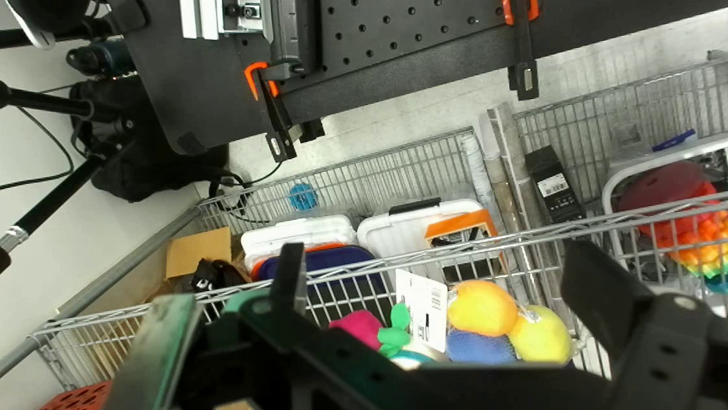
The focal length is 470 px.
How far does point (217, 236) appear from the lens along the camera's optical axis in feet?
3.976

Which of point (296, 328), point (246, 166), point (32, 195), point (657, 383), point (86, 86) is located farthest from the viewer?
point (246, 166)

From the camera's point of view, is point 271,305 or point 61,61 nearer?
point 271,305

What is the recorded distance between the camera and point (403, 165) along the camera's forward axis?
4.213 feet

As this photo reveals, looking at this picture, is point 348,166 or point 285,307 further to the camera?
point 348,166

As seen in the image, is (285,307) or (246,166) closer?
(285,307)

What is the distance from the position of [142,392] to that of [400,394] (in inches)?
1.84

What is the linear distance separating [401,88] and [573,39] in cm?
16.4

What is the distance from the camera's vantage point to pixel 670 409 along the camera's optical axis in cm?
7.5

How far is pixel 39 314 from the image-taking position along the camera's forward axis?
926 mm

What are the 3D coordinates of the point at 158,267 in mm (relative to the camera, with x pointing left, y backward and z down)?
(530, -1207, 160)

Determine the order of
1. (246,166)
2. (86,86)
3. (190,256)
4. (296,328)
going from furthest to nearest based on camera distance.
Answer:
(246,166) > (190,256) > (86,86) > (296,328)

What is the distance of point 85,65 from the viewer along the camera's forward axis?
1.081 meters

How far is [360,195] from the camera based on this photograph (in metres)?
1.352

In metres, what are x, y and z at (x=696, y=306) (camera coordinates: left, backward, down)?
(-0.080, -0.116, 0.024)

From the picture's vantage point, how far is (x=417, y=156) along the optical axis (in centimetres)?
126.6

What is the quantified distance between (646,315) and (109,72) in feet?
4.083

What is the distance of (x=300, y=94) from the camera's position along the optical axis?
1.704 feet

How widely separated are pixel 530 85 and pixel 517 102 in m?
0.815

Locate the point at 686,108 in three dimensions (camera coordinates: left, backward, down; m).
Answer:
(-0.718, -1.083, -0.215)

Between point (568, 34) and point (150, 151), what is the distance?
37.98 inches

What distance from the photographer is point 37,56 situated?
1.049 meters

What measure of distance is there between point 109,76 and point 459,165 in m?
0.887
